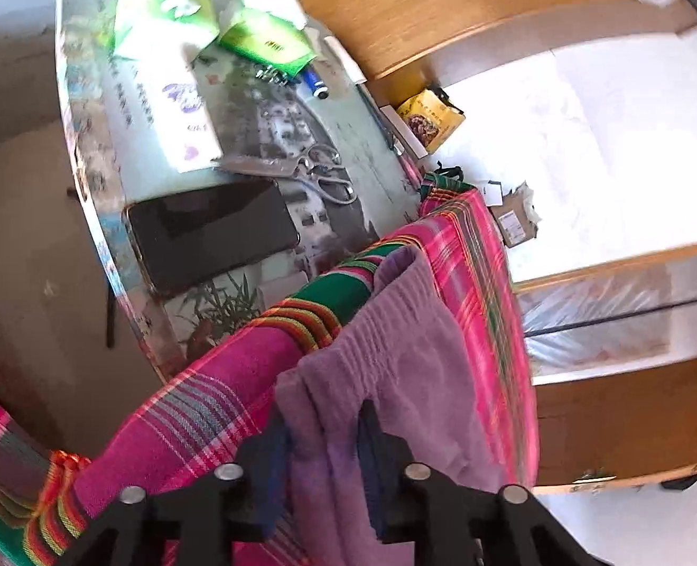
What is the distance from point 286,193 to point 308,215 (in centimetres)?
3.7

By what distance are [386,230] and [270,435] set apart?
1.433ft

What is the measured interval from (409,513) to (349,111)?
0.593 meters

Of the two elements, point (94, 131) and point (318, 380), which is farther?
point (94, 131)

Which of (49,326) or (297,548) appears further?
(49,326)

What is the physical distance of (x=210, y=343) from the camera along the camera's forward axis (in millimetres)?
232

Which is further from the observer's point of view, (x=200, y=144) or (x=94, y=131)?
(x=200, y=144)

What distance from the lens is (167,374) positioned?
0.646ft

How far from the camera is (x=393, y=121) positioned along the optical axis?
3.937ft

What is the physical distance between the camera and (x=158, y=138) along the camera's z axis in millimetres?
230

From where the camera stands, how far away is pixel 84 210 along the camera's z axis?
0.175 metres

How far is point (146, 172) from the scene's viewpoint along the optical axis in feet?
0.708

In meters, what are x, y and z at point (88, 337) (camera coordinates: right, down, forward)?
(-0.605, 0.108, 0.571)

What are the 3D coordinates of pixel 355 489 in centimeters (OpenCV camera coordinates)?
(0.4, 8.1, 11.1)

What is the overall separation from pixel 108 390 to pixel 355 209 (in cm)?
67.7

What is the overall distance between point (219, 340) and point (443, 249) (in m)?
0.233

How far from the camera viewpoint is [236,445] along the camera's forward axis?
4.17 inches

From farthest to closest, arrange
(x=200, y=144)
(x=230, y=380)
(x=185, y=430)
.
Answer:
(x=200, y=144)
(x=230, y=380)
(x=185, y=430)

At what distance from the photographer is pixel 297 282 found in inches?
12.40

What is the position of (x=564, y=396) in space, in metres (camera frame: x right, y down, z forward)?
(1.346, 0.638, 1.577)

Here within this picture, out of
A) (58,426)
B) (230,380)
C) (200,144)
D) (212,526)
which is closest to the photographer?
(212,526)

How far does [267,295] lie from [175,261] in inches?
3.72

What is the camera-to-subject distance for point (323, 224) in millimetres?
378
